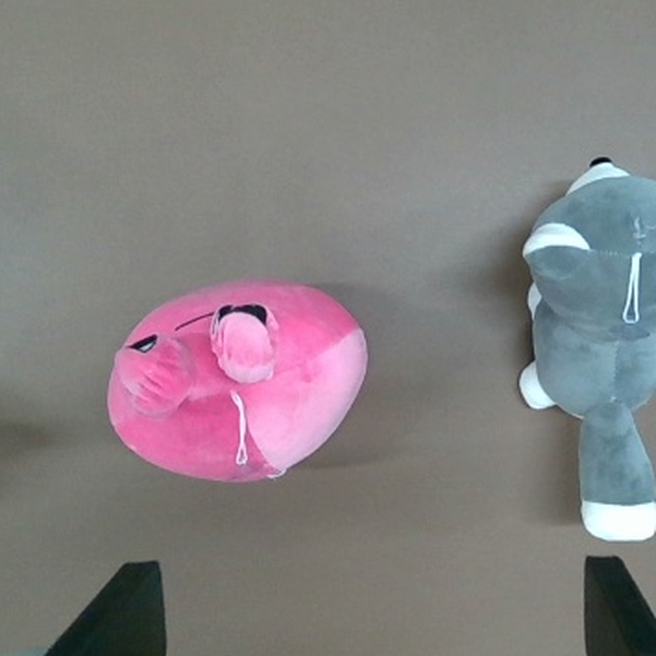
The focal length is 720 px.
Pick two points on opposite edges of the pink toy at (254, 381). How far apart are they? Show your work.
Physical size ≈ 17.9 cm
Edge pixels: (109, 381), (361, 381)
Size in pixels = 361 - 109 = 252 px
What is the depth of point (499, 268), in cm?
60.7
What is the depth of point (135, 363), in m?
0.416
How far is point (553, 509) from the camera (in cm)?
61.4
